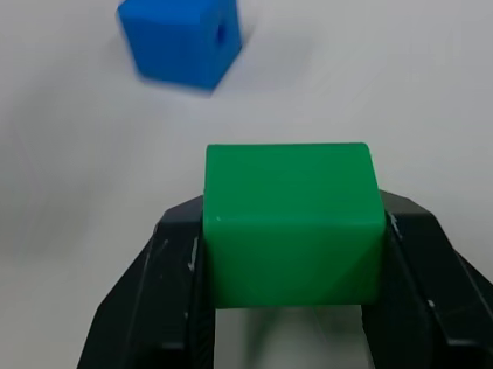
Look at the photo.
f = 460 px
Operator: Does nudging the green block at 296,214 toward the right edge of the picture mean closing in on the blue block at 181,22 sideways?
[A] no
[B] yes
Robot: A
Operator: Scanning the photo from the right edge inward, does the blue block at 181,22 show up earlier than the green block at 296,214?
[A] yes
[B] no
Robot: B
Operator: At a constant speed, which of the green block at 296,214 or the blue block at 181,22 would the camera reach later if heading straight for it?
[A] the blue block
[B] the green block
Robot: A
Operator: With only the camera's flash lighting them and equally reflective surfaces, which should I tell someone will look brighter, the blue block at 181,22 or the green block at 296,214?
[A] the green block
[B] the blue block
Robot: A
